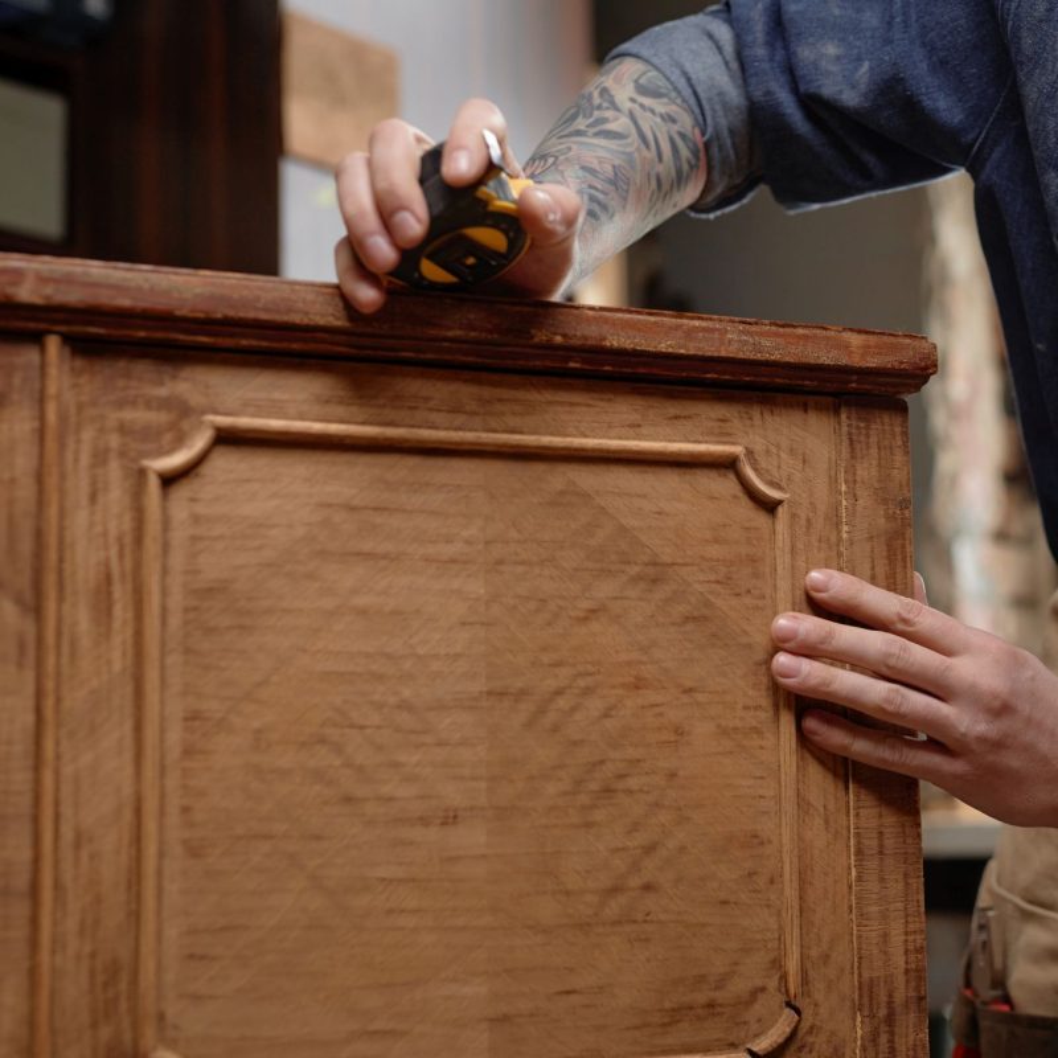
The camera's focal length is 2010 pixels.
The physical width of the cabinet front panel at pixel (x=442, y=717) comes out to 38.8 centimeters.
The vector from the cabinet front panel at pixel (x=442, y=717) to the yellow and black tape measure at pixel (x=466, y=228) has a length of 23.6 centimeters.
The yellow and black tape measure at pixel (x=466, y=228) is roughly 7.3 centimeters across.
